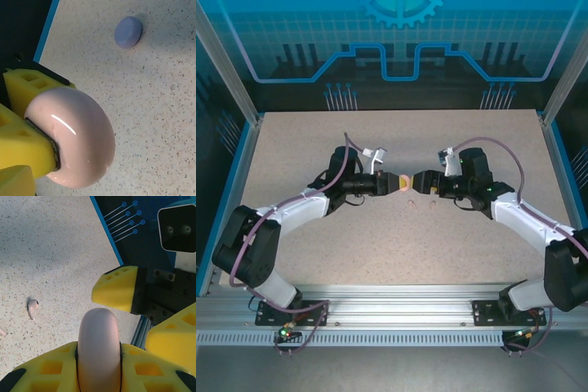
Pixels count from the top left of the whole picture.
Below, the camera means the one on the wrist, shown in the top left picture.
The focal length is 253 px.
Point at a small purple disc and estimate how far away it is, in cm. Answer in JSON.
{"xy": [128, 31], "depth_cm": 37.0}
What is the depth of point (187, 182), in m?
0.27
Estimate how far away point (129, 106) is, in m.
0.36
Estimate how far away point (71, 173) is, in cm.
10.9
